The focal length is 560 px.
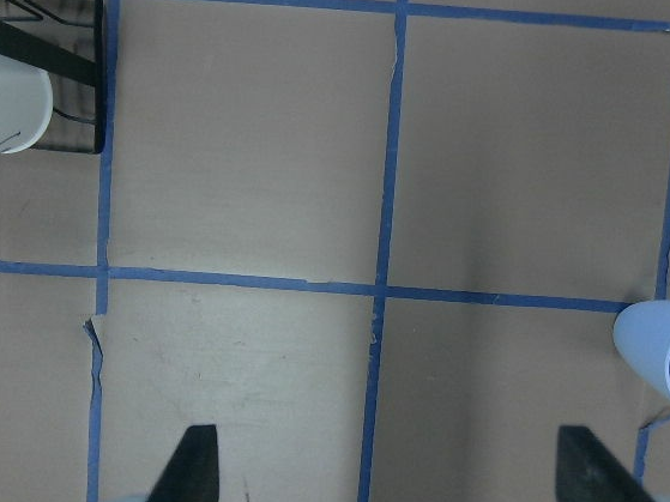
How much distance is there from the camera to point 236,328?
488mm

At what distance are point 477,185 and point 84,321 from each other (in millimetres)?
361

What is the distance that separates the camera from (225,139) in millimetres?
473

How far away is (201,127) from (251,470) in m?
0.304

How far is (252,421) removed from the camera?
0.495 meters

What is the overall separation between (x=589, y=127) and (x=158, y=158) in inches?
14.45

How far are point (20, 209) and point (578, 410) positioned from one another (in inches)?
20.32

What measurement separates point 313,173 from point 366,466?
0.864 ft

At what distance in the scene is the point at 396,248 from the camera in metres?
0.479

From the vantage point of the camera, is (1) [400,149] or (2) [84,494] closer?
(1) [400,149]

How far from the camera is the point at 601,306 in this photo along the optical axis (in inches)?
18.93

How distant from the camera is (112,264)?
484 mm

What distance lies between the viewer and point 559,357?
486 millimetres

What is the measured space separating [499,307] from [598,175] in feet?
0.461

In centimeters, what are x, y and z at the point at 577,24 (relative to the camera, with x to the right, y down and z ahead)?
(20.3, -19.0, 45.9)

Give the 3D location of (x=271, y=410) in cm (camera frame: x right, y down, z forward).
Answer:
(-5.6, 14.1, 49.4)

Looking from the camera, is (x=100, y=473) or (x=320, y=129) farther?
(x=100, y=473)

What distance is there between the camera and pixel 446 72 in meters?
0.465

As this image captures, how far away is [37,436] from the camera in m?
0.499

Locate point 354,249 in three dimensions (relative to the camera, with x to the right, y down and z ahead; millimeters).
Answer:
(17, -1, 480)
